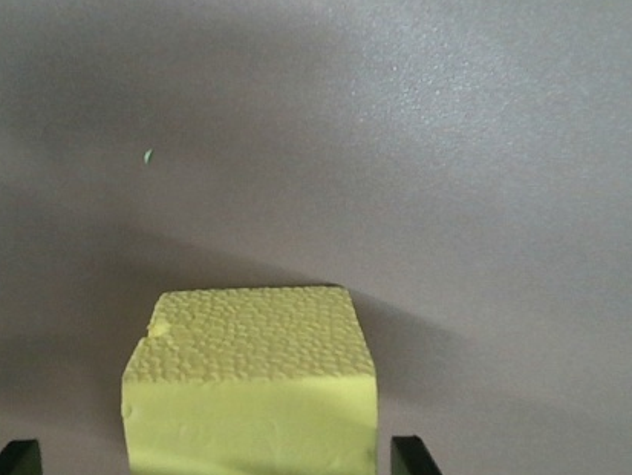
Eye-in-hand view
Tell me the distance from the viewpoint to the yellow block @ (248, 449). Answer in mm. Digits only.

135

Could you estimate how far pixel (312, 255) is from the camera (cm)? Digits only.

18.3

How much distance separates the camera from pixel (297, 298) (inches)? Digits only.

6.9

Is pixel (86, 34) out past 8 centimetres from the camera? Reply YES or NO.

YES

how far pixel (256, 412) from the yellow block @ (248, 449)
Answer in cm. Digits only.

1.0

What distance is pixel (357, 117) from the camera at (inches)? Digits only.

6.8

